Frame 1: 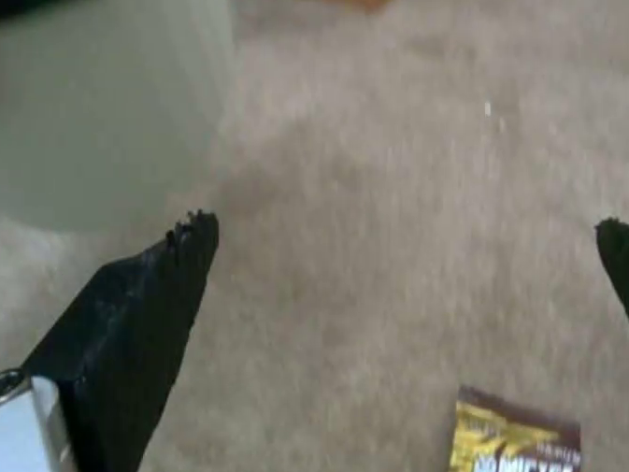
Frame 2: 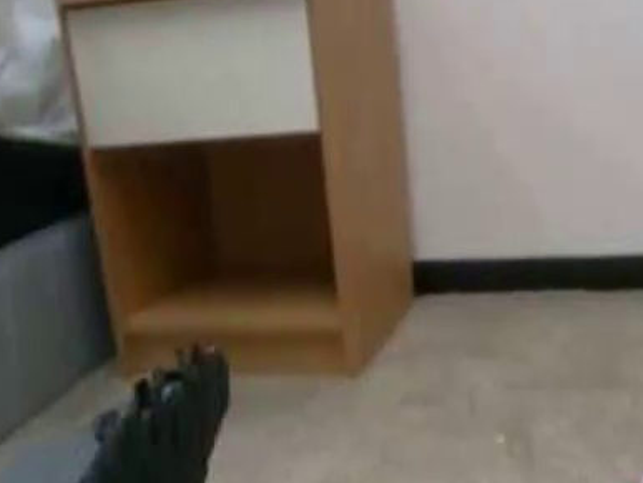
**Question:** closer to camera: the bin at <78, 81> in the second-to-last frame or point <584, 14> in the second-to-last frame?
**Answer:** The bin at <78, 81> in the second-to-last frame

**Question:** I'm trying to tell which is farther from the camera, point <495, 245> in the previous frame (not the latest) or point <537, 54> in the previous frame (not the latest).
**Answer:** Point <537, 54> in the previous frame (not the latest)

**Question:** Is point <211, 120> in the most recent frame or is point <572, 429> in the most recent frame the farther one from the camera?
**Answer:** Point <211, 120> in the most recent frame

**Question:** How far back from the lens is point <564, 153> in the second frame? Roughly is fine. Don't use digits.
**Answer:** One hundred thirty-seven centimetres

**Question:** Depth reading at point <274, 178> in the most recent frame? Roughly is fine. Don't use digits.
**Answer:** One hundred fifty-five centimetres

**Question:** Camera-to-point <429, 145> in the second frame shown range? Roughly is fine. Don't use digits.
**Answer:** One hundred forty-six centimetres

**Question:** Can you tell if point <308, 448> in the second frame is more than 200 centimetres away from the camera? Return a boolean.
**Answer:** False

